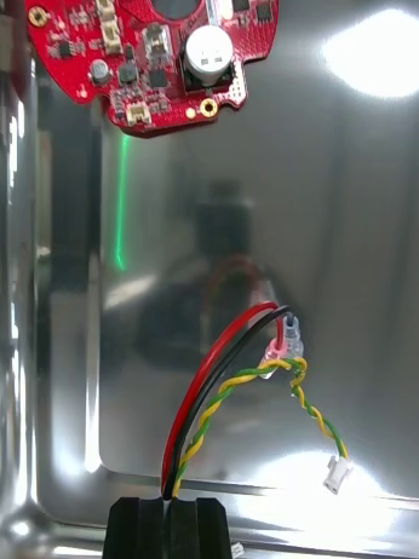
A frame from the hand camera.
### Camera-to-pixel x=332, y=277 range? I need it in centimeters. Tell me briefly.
The camera is 18.9 cm from pixel x=332, y=277.

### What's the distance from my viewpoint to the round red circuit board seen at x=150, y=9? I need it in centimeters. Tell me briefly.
16.8 cm or so.

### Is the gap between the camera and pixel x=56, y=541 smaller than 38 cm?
yes

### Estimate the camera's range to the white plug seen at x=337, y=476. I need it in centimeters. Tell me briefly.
Looks like 19.9 cm.

